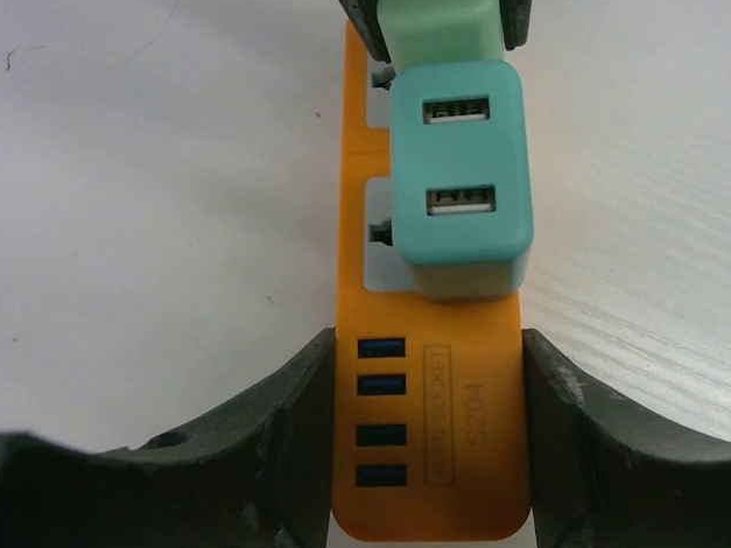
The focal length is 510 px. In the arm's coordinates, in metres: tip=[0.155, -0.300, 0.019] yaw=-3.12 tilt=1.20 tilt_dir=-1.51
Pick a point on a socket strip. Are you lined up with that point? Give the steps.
Socket strip: pixel (428, 438)
Spot straight below the gripper: (433, 339)
Gap right in the image ≈ 0.001 m
Gap up in the image ≈ -0.028 m
Image right, in the arm's axes = (cos(yaw), sin(yaw)) = (cos(-3.12), sin(-3.12)) = (-1.000, -0.022)
Image up, in the arm's axes = (-sin(yaw), cos(yaw)) = (0.022, -1.000)
Move = gap right × image right + gap up × image up = 0.001 × (-1.000, -0.022) + (-0.028) × (0.022, -1.000) = (-0.002, 0.028) m
Target = tip + move = (0.155, -0.300) + (-0.002, 0.028) = (0.153, -0.272) m
Length of the move = √((-0.002)² + 0.028²) = 0.028 m
Lined up (within 0.02 m)? 0.028 ≥ 0.02, so no
